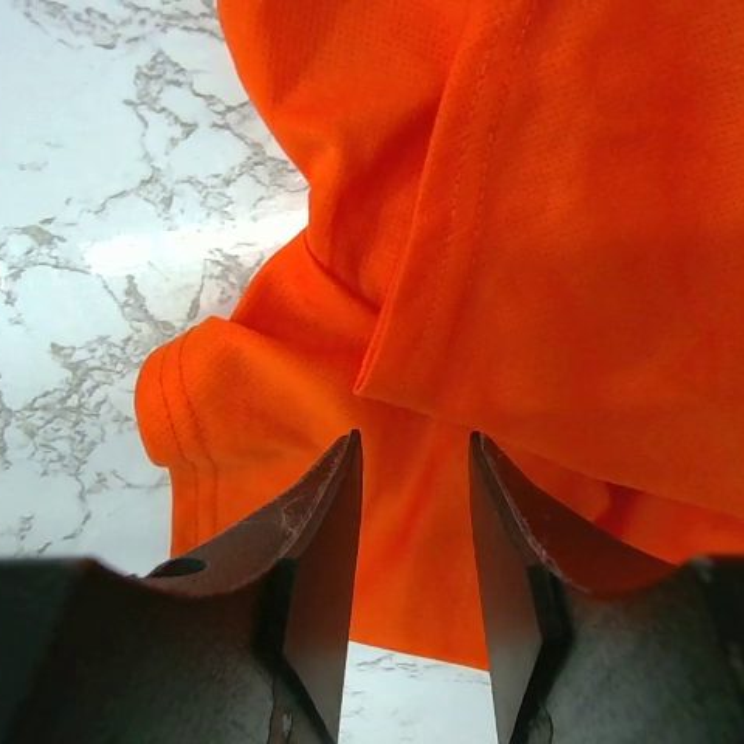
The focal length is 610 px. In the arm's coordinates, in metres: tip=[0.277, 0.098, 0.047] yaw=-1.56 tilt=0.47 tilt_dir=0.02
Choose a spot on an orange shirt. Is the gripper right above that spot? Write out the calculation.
Orange shirt: pixel (611, 239)
Where the gripper would land: (413, 408)
Gap right in the picture ~ 0.049 m
Gap up in the picture ~ 0.049 m
Picture right, in the arm's axes = (cos(yaw), sin(yaw)) = (cos(-1.56), sin(-1.56)) = (0.011, -1.000)
Picture up, in the arm's axes = (-sin(yaw), cos(yaw)) = (1.000, 0.011)
Move = gap right * picture right + gap up * picture up = 0.049 * (0.011, -1.000) + 0.049 * (1.000, 0.011) = (0.050, -0.048) m
New position = tip + move = (0.277, 0.098) + (0.050, -0.048) = (0.327, 0.050) m
Distance to move = sqrt(0.050**2 + (-0.048)**2) = 0.069 m
Lined up (within 0.02 m)? 0.069 >= 0.02, so no
